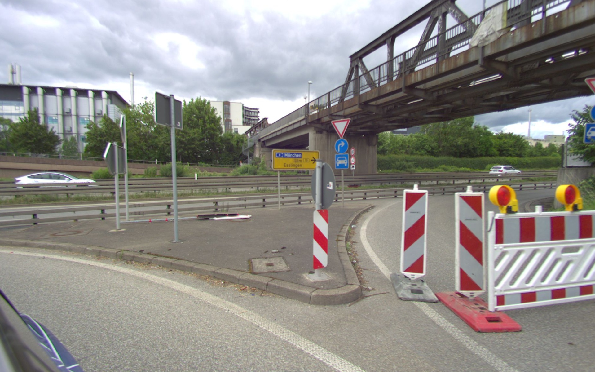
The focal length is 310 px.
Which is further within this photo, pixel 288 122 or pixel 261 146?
pixel 261 146

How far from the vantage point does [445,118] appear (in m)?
25.1

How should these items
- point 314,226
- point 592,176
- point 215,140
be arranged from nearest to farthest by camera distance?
point 314,226
point 592,176
point 215,140

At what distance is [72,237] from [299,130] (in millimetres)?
31590

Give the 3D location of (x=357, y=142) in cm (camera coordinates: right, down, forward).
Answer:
(722, -468, 3472)

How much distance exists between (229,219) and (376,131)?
1076 inches

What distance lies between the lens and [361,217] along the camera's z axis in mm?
10745

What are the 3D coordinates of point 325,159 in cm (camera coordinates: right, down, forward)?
(41, -31, 389)

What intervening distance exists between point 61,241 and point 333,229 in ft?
20.2

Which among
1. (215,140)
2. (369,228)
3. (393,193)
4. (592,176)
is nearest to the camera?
(369,228)

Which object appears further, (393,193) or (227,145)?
(227,145)

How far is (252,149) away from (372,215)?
50344 millimetres

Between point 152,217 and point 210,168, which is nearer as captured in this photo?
point 152,217

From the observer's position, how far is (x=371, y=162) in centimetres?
3570

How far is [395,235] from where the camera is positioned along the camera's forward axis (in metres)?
7.61

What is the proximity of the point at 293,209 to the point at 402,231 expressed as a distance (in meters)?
4.82

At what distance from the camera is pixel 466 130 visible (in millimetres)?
72740

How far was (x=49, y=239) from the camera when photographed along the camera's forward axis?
23.0ft

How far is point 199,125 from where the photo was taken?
52832 millimetres

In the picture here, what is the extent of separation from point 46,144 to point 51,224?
134 feet

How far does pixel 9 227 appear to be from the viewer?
8947 mm

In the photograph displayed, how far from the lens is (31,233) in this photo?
7906 mm

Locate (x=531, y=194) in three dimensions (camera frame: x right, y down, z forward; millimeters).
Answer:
(14899, 597, 19265)
